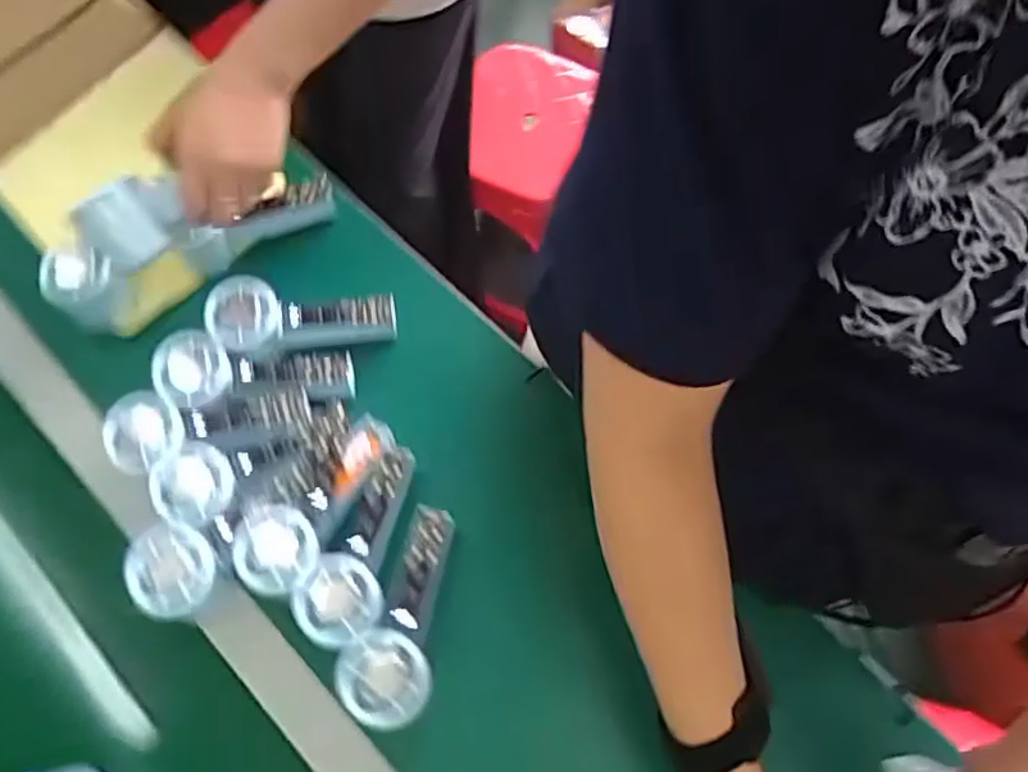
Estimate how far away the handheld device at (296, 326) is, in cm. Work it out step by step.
Endpoints: (203, 309), (397, 335)
True span ≈ 16.5 cm
Apparent span = √((397 - 203)² + (335 - 309)²) = 196 px
Focal length ≈ 730 px
Depth = focal length · true span / apparent span = 730 · 16.5 / 196 = 61.5 cm
